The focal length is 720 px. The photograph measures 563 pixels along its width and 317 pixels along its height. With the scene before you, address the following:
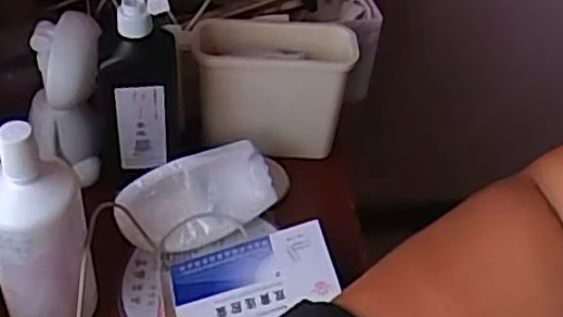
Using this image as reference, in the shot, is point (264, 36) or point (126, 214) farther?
point (264, 36)

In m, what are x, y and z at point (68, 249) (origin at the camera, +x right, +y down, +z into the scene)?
(-0.153, 0.064, 0.526)

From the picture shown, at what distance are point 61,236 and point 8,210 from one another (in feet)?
0.14

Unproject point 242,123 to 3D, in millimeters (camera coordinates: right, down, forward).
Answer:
(-39, -36, 722)

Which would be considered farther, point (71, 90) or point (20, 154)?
point (71, 90)

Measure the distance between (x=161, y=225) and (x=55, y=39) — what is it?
185 millimetres

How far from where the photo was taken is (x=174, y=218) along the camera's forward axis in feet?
2.11

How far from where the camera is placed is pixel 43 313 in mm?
550

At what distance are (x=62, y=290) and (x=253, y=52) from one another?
0.961 feet

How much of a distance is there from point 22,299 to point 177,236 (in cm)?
15.2

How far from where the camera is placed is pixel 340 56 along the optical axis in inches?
27.22

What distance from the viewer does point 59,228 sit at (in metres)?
0.51

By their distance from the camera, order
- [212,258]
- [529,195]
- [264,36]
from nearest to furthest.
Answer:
[529,195] → [212,258] → [264,36]

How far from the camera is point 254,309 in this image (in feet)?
1.90

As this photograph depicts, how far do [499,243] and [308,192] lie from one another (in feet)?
2.20

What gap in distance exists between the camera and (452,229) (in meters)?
0.33

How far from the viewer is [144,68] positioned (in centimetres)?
60.8

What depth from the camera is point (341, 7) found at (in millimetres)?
794

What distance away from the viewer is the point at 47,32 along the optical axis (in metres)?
0.61

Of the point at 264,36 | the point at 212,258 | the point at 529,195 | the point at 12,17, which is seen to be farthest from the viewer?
the point at 12,17

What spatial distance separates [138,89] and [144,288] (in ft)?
0.56

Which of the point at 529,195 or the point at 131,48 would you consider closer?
the point at 529,195

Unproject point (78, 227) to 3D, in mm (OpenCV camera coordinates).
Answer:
(-149, 50, 535)
